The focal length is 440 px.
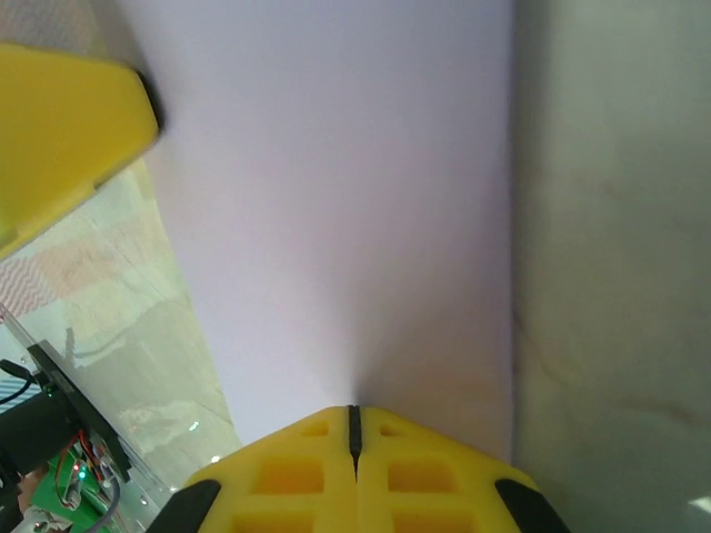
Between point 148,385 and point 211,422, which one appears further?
point 148,385

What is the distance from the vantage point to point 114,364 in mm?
246

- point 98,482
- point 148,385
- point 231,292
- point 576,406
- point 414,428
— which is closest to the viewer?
point 576,406

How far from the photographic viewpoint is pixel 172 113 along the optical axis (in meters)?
0.09

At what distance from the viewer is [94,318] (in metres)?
0.23

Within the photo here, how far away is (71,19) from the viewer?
0.10m

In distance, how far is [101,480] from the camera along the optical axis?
43.1 cm

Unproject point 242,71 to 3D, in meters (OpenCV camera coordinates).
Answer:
(-0.018, -0.032, 0.072)

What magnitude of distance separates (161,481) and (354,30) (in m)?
0.35

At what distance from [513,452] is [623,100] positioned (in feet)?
0.17

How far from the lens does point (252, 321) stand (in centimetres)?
10.9

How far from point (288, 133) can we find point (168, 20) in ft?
0.11

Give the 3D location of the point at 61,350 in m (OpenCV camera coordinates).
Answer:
(-0.250, 0.071, 0.374)

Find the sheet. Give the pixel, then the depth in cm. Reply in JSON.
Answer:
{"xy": [344, 222], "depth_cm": 7.1}

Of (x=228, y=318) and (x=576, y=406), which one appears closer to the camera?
(x=576, y=406)

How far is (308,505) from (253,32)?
6.9cm

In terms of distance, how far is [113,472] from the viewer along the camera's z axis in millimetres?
424

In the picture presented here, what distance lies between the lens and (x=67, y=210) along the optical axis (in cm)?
8.1
